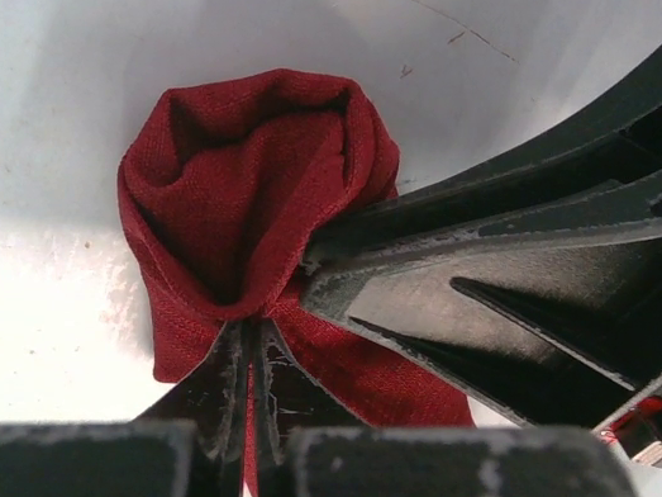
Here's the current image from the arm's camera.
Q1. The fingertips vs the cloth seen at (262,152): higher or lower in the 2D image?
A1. lower

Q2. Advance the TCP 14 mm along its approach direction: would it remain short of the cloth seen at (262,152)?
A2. yes

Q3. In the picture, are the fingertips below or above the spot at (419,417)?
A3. above

